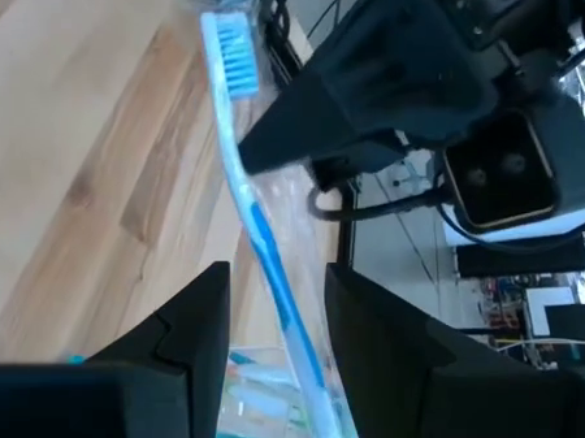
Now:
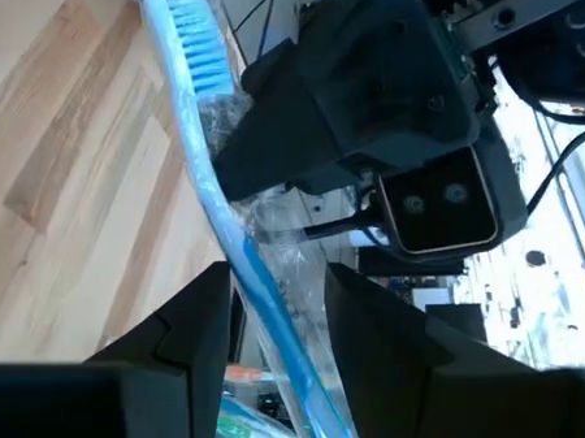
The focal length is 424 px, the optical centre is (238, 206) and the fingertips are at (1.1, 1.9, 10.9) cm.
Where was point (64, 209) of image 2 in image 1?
[170, 226]
